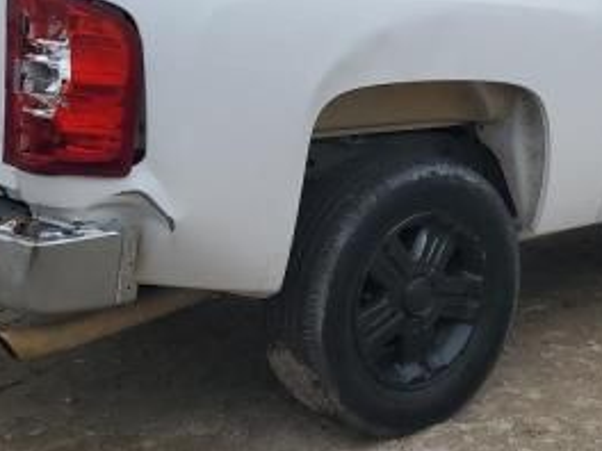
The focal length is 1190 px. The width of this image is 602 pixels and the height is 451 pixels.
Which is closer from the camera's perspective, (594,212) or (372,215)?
(372,215)

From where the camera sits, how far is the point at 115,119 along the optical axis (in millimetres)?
2782

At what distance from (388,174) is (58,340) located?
37.5 inches

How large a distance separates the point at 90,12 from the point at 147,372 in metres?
1.74

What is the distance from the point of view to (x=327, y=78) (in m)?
3.01

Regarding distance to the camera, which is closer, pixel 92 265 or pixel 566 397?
pixel 92 265

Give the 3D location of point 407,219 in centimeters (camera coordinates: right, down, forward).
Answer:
(29, -2, 331)

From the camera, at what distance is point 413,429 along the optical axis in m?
3.50

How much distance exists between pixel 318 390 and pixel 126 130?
0.96m

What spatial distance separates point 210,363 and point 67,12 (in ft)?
5.84

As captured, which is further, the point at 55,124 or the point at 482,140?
the point at 482,140

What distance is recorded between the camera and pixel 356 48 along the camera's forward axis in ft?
10.0

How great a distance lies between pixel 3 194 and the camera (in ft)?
10.1

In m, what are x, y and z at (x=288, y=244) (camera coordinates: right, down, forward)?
(-0.03, 0.05, 3.07)

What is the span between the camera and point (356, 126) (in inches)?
133

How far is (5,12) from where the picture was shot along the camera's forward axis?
9.41 feet

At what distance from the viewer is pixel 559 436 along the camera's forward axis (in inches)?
140

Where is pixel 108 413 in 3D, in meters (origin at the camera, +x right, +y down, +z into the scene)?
(-0.59, 0.57, 3.86)

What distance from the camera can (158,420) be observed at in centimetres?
379

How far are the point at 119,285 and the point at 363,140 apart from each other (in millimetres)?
920

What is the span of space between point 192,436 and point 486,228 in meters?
1.07
